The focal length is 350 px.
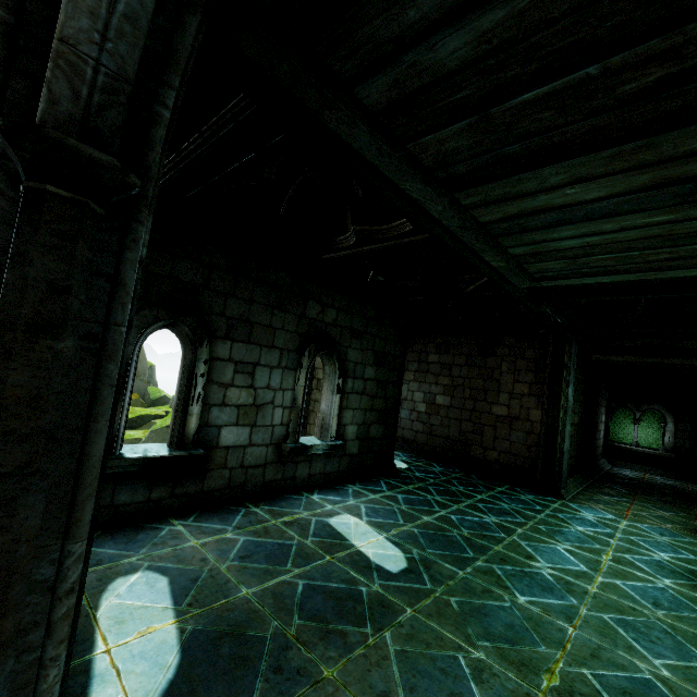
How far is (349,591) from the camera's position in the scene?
389 cm

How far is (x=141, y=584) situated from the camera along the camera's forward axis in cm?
356

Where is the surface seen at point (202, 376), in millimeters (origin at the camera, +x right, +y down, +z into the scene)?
(-2297, 435, 5465)

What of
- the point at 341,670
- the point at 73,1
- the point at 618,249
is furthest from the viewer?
the point at 618,249

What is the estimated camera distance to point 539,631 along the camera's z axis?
365 centimetres

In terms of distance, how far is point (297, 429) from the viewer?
689cm

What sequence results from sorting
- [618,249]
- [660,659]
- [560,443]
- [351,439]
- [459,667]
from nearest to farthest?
1. [459,667]
2. [660,659]
3. [618,249]
4. [351,439]
5. [560,443]

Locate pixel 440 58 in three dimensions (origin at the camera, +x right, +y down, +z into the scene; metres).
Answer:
(0.56, -1.77, 2.13)

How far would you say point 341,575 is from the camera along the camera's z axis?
419 cm

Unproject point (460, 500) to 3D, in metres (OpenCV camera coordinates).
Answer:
(2.46, 3.35, 7.68)

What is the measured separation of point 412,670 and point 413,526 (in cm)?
306

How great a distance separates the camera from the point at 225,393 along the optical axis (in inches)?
227

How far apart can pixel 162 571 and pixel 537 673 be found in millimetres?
3802

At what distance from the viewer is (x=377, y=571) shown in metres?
4.39

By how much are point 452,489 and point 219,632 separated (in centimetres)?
657

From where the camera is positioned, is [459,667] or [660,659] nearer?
[459,667]

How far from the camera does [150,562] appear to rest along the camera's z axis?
3.95 metres

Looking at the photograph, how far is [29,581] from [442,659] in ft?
10.8

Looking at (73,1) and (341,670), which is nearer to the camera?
(73,1)

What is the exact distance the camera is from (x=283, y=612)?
342 centimetres

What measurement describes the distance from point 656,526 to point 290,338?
29.4ft

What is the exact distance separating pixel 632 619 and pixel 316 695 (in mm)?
3911
